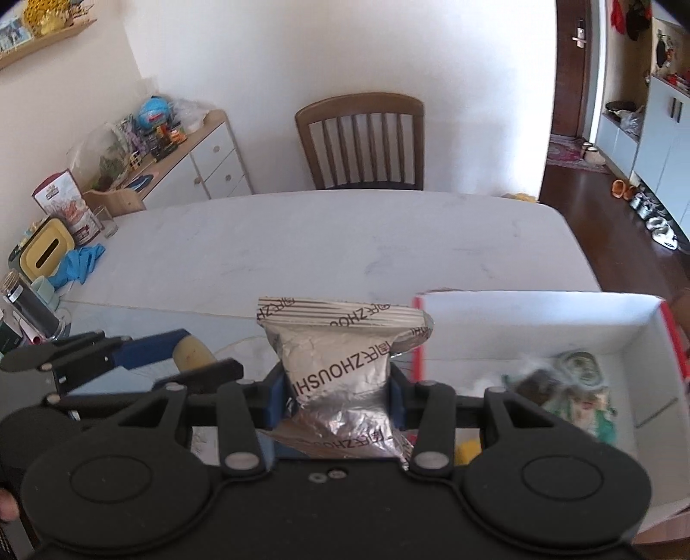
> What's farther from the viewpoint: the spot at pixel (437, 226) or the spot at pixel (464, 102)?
the spot at pixel (464, 102)
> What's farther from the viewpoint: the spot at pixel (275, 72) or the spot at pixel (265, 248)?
the spot at pixel (275, 72)
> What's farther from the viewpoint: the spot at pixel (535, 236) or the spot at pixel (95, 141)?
the spot at pixel (95, 141)
